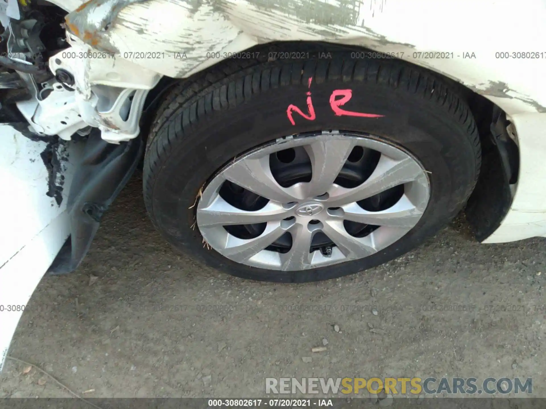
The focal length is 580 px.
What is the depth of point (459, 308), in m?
1.293
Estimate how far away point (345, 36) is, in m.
0.833
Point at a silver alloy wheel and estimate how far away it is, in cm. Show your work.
Pixel: (313, 204)
Endpoints: (196, 222), (429, 185)
Apparent span = sqrt((429 - 196)^2 + (222 - 185)^2) = 236 px
True span: about 44.2 cm
Distance = focal length * true span / apparent span = 580 * 44.2 / 236 = 108.6 cm
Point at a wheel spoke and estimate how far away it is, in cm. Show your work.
Pixel: (377, 181)
Endpoints: (328, 203), (416, 163)
Apparent span = sqrt((416 - 328)^2 + (203 - 163)^2) = 97 px
True span: about 17.4 cm
Distance = focal length * true span / apparent span = 580 * 17.4 / 97 = 104.0 cm
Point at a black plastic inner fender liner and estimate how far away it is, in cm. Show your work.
Pixel: (94, 194)
Endpoints: (59, 273), (122, 142)
Apparent span = sqrt((122 - 59)^2 + (273 - 142)^2) = 145 px
True span: about 27.7 cm
Distance = focal length * true span / apparent span = 580 * 27.7 / 145 = 110.8 cm
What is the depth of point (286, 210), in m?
1.088
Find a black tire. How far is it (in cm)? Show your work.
Pixel: (261, 118)
Endpoints: (146, 154), (474, 126)
Apparent span = sqrt((474 - 146)^2 + (154 - 126)^2) = 329 px
True span: about 53.9 cm
Distance = focal length * true span / apparent span = 580 * 53.9 / 329 = 95.0 cm
